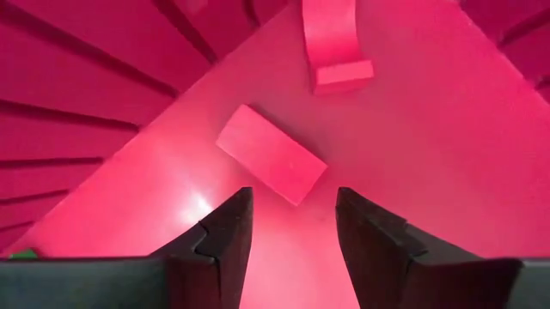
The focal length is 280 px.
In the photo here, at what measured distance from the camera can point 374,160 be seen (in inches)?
6.66

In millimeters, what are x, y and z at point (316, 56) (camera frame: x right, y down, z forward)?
(25, -57, 161)

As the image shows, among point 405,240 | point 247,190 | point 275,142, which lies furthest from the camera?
point 275,142

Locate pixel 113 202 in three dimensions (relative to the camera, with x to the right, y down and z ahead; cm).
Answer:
(-10.4, 3.1, 18.2)

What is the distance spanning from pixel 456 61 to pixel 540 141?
0.220 feet

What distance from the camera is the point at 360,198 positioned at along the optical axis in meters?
0.094

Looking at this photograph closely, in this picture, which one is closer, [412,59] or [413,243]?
[413,243]

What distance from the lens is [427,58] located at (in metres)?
0.165

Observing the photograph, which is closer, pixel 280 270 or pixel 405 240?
pixel 405 240

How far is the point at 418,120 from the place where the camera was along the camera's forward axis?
0.167 meters

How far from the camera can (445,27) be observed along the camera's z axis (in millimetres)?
164

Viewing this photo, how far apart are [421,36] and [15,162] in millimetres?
218

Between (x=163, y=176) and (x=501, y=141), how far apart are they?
206 mm

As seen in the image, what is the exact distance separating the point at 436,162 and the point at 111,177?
0.668 ft

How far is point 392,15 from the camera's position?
0.545 ft

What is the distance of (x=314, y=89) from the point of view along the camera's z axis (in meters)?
0.159

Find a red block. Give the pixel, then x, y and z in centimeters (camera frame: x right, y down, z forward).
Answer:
[271,154], at (-0.1, -0.1, 16.0)

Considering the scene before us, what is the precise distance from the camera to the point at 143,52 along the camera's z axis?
11.9 cm
